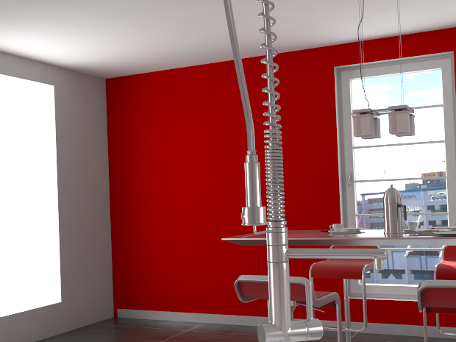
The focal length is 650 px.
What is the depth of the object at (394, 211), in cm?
381.9
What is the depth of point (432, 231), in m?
3.70
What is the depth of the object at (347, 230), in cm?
422.1
